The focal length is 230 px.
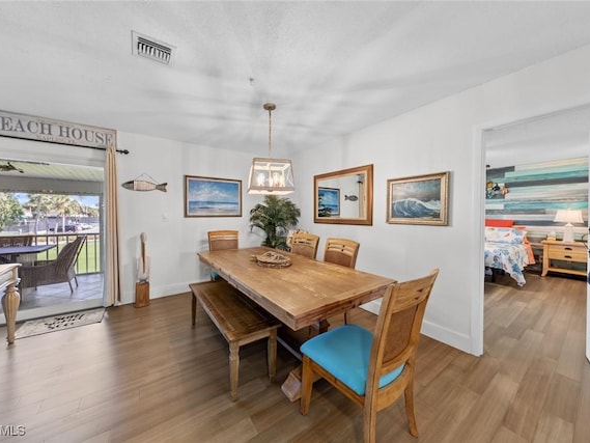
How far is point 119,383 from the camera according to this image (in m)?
1.73

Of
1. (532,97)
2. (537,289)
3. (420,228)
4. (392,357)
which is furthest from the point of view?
(537,289)

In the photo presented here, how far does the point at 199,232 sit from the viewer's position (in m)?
3.94

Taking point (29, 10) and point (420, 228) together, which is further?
point (420, 228)

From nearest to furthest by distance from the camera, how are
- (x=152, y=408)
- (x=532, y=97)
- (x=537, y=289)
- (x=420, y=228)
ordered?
1. (x=152, y=408)
2. (x=532, y=97)
3. (x=420, y=228)
4. (x=537, y=289)

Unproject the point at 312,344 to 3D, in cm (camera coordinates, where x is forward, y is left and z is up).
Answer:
(150, -11, -80)

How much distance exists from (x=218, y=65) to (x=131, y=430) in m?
2.60

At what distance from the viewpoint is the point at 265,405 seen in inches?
63.0

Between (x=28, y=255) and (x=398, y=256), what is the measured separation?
4.85 meters

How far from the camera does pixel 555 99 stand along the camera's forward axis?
6.08 feet

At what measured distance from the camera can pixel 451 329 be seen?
242 cm

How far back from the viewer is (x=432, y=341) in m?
2.49

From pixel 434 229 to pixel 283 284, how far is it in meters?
1.85

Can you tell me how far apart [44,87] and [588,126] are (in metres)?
6.28

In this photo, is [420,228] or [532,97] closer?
[532,97]

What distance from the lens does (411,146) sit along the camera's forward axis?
9.01 ft

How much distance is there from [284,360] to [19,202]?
12.4 feet

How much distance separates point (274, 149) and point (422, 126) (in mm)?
2451

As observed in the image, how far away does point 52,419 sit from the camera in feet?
4.60

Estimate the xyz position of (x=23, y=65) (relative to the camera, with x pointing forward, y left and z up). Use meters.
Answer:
(1.75, 2.20, 1.25)

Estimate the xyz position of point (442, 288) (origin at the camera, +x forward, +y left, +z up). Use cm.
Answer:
(250, -154, -71)

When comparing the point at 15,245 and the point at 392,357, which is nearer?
the point at 392,357

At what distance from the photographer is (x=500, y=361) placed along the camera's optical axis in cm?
217
